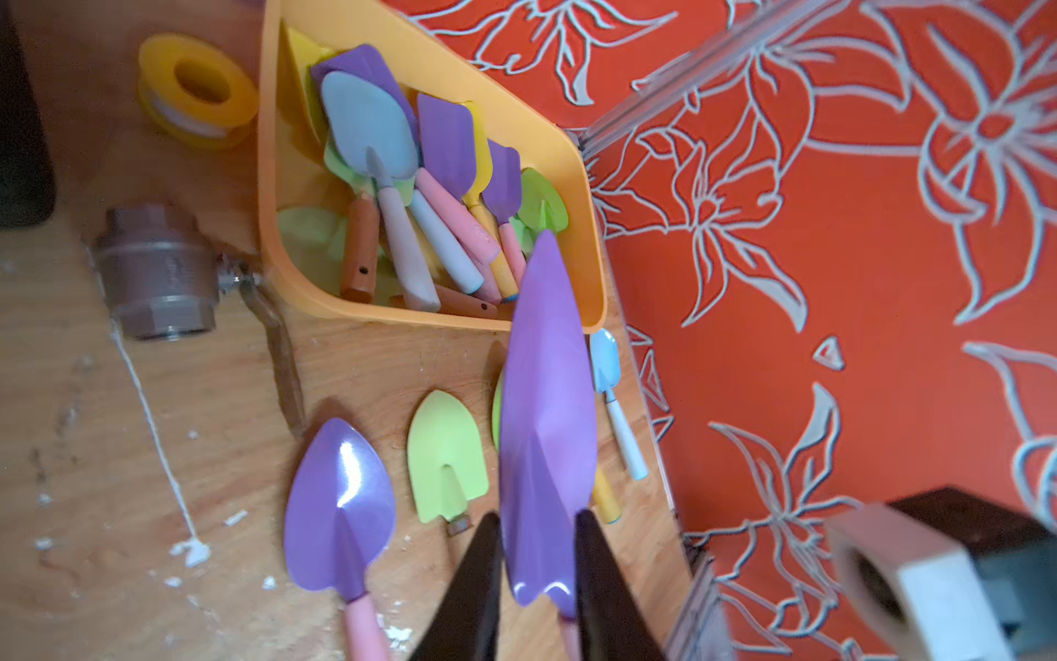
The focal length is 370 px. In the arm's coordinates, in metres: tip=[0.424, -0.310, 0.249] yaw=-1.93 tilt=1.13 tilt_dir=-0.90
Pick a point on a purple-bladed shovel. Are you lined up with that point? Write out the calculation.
Purple-bladed shovel: at (339, 526)
Where the gripper would land if lowered vertically: (526, 528)
Gap right in the image ≈ 0.041 m (measured parallel to the ground, though from here the point appears left of the landing spot)
Gap up in the image ≈ -0.011 m
Image right, in the arm's axes = (cos(yaw), sin(yaw)) = (cos(-1.93), sin(-1.93)) = (-0.352, -0.936)
Image up, in the arm's axes = (-sin(yaw), cos(yaw)) = (0.936, -0.352)
Move = gap right · image right + gap up · image up = 0.041 · (-0.352, -0.936) + (-0.011) · (0.936, -0.352) = (-0.025, -0.035) m
Goal = tip + move = (0.424, -0.310) + (-0.025, -0.035) = (0.399, -0.345) m
Length of the move = √((-0.025)² + (-0.035)²) = 0.043 m
Lined up (within 0.02 m)? 0.043 ≥ 0.02, so no
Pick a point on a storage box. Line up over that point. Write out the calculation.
Storage box: at (343, 23)
Where the gripper would land if lowered vertically: (526, 528)
Gap right in the image ≈ -0.050 m
Gap up in the image ≈ 0.324 m
Image right, in the arm's axes = (cos(yaw), sin(yaw)) = (cos(-1.93), sin(-1.93)) = (-0.352, -0.936)
Image up, in the arm's axes = (-sin(yaw), cos(yaw)) = (0.936, -0.352)
Move = gap right · image right + gap up · image up = -0.050 · (-0.352, -0.936) + 0.324 · (0.936, -0.352) = (0.321, -0.067) m
Goal = tip + move = (0.424, -0.310) + (0.321, -0.067) = (0.745, -0.377) m
Length of the move = √(0.321² + (-0.067)²) = 0.328 m
Already lined up (within 0.02 m)? 0.328 ≥ 0.02, so no
